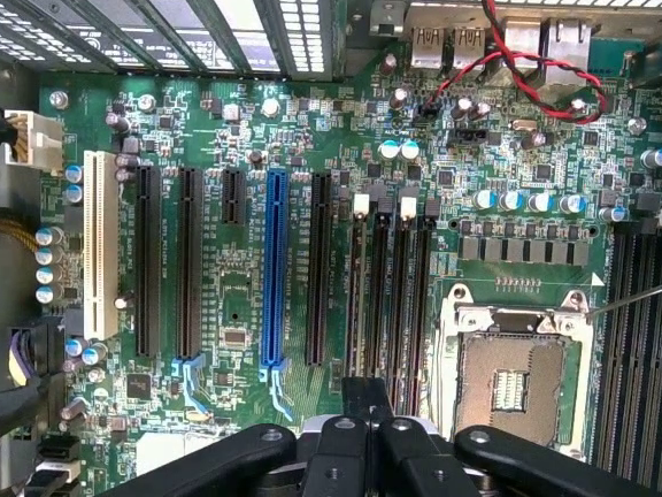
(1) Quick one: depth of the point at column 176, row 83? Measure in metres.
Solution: 0.214 metres.
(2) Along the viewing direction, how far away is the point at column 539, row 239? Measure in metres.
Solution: Roughly 0.215 metres from the viewpoint.
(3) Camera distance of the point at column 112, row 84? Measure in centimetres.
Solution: Around 21.3 centimetres.
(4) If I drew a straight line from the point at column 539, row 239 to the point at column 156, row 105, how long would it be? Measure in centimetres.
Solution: Close to 19.2 centimetres.
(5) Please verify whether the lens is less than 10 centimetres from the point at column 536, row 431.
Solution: no
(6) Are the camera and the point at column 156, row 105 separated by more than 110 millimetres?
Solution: yes
